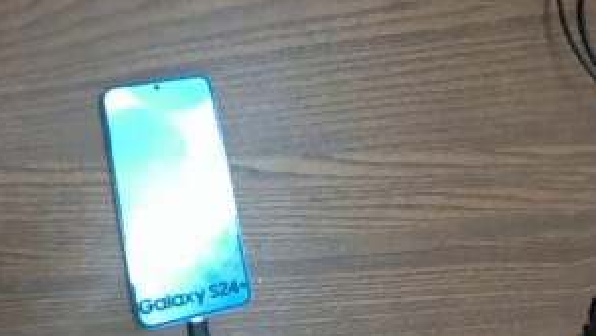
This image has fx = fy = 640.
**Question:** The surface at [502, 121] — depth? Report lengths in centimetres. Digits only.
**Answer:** 51.6

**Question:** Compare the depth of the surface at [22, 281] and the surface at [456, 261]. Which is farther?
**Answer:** surface at [456, 261]

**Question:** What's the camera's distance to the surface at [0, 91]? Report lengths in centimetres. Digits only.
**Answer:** 40.5

